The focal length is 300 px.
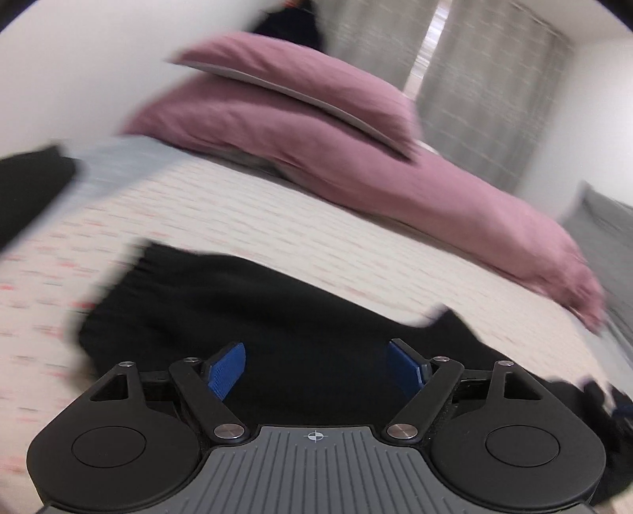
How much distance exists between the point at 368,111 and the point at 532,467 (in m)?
0.70

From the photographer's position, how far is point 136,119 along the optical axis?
22.76 inches

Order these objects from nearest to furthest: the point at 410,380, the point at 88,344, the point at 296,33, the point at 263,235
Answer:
the point at 410,380
the point at 88,344
the point at 263,235
the point at 296,33

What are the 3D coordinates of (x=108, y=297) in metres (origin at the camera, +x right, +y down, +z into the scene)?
(-0.181, 0.021, 0.212)

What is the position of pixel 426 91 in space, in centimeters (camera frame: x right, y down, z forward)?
(88.0, -145.5, 193.4)

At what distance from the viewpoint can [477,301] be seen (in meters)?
0.52

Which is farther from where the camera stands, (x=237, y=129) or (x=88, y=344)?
(x=237, y=129)

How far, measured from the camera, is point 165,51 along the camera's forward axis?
105.5cm

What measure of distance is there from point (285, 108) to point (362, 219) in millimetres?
314

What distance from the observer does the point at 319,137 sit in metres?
0.60

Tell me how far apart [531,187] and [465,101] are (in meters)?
0.93

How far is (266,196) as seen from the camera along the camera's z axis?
21.64 inches

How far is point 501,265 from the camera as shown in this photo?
2.416ft

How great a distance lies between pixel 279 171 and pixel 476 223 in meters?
0.51

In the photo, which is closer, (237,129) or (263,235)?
(263,235)

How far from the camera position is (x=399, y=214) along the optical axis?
65.6 cm

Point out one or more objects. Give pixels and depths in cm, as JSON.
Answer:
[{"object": "grey curtain", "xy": [486, 90], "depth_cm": 180.8}, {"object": "patterned white bed cover", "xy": [277, 222], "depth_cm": 47.9}]

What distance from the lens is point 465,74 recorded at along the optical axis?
70.26 inches
